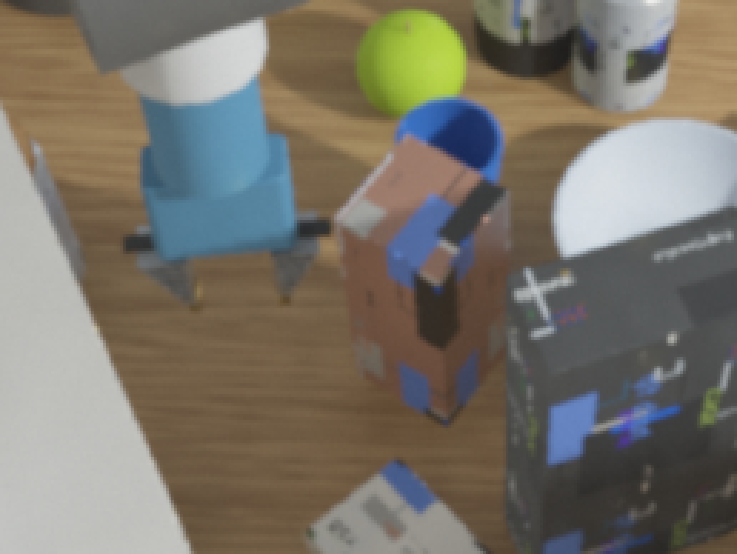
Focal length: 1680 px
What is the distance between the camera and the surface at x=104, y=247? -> 45.3 in
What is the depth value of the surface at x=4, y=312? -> 25.0 in
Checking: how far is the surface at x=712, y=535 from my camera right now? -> 39.5 in
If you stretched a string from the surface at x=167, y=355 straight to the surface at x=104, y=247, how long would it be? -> 3.8 in
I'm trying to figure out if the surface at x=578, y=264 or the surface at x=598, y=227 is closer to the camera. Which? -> the surface at x=578, y=264
